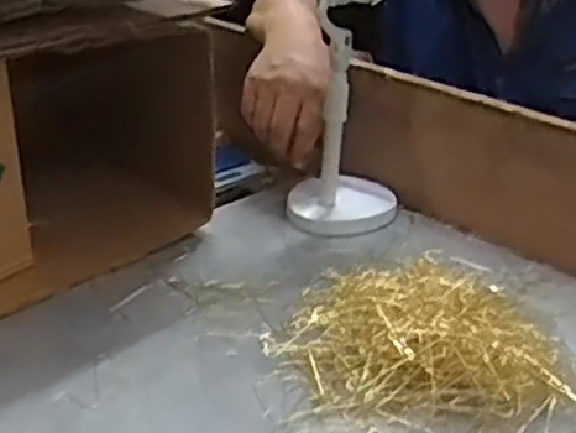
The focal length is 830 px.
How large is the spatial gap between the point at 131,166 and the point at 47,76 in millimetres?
119

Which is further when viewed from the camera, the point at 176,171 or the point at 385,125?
the point at 385,125

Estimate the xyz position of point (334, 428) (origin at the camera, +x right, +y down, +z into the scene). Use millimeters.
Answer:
(33, 149, 585)

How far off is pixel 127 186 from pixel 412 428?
39.7 cm

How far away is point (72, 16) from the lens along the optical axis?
668 millimetres

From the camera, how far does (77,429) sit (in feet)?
1.909

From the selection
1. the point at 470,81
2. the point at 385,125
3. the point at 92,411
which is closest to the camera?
the point at 92,411

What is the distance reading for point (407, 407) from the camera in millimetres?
603

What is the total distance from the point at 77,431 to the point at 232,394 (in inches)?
4.50

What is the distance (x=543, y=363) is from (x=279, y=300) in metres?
0.227

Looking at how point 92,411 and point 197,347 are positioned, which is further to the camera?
point 197,347

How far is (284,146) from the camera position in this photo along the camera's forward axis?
913 mm

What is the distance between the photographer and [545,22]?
1.323m

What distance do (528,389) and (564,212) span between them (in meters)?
0.318

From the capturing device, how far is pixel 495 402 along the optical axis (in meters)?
0.596

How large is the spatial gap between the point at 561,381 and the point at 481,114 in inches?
13.14

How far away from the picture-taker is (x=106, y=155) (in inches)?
32.71

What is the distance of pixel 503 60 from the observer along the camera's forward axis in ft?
4.497

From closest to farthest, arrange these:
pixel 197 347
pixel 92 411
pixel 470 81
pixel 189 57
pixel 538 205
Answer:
1. pixel 92 411
2. pixel 197 347
3. pixel 189 57
4. pixel 538 205
5. pixel 470 81

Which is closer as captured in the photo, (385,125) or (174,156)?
(174,156)

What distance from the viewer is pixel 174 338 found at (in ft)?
2.256

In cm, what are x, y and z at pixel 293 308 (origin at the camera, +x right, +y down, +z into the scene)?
(0.5, 7.9, 71.2)

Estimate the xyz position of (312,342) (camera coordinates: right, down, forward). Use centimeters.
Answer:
(1.9, 10.0, 66.4)
